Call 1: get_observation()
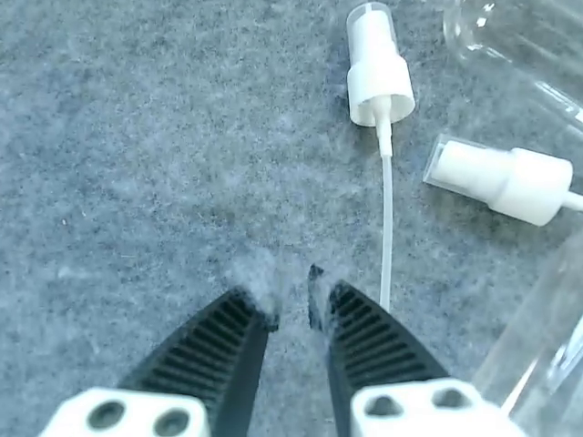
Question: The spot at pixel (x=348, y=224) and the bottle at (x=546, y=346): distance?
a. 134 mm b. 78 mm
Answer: b. 78 mm

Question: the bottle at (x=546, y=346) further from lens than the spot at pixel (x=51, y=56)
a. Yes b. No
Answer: b. No

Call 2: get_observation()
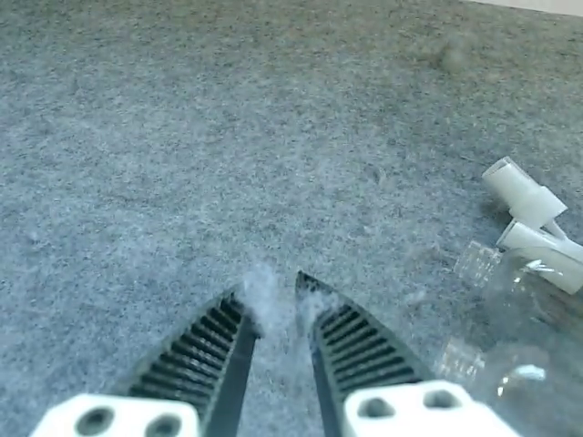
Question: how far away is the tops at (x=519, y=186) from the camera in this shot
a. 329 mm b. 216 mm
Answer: b. 216 mm

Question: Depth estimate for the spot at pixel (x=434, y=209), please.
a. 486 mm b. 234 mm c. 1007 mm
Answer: b. 234 mm

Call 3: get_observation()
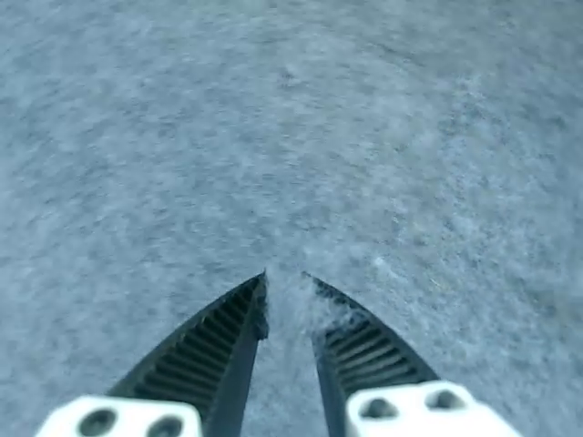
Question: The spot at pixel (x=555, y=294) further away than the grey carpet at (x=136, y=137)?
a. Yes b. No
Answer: b. No

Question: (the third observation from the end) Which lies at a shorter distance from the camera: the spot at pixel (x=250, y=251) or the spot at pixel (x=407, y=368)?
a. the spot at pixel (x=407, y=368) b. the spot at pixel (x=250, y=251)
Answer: a. the spot at pixel (x=407, y=368)

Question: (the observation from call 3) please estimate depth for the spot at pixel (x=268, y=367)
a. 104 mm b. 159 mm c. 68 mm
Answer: b. 159 mm

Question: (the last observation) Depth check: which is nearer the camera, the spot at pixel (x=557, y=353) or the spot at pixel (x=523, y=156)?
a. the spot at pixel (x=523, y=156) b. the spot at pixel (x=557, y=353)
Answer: b. the spot at pixel (x=557, y=353)

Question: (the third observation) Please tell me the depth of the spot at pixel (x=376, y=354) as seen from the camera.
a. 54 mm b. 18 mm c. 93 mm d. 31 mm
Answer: c. 93 mm

